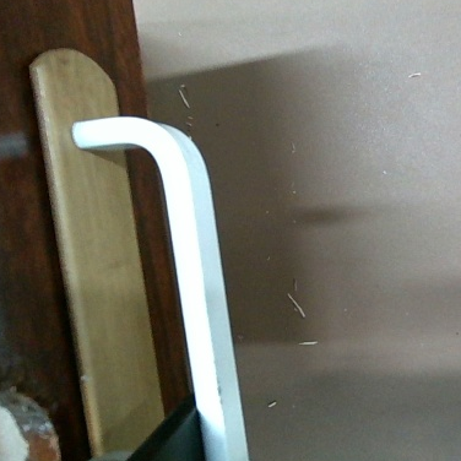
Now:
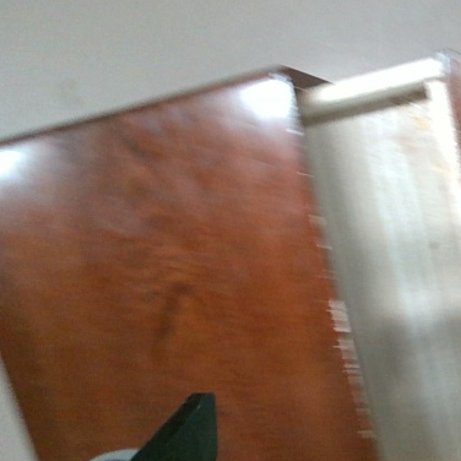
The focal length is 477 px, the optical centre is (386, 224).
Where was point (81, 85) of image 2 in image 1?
out of view
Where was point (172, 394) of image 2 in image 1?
out of view
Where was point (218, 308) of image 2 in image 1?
out of view
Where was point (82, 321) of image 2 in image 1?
out of view
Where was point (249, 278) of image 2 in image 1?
out of view
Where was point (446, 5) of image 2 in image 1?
out of view
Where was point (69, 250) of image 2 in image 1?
out of view
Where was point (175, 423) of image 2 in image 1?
on the gripper
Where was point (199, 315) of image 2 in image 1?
out of view
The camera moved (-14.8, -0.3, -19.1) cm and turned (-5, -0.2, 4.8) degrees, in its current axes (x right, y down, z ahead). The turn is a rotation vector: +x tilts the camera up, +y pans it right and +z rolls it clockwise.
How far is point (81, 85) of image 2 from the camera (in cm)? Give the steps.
In image 1: out of view, so can't triangulate
Estimated depth ≈ 51.3 cm
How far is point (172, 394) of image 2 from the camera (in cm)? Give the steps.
In image 1: out of view, so can't triangulate
Estimated depth ≈ 32.1 cm
